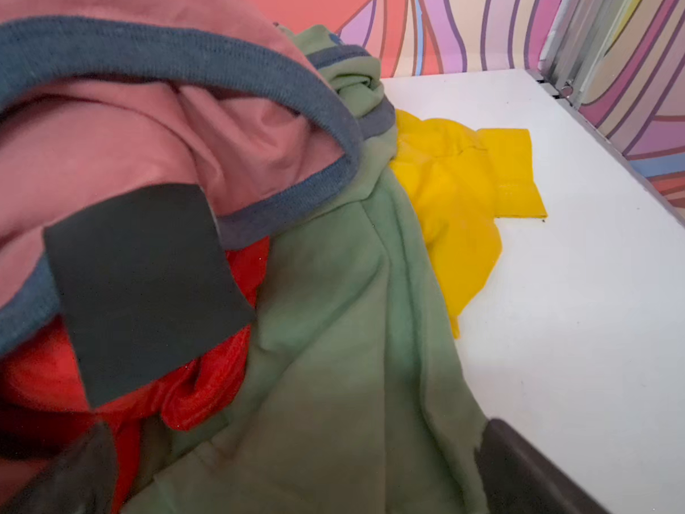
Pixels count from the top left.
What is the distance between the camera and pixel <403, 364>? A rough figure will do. 176 millimeters
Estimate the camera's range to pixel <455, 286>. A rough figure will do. 190 millimeters
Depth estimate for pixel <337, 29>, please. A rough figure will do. 367 millimeters
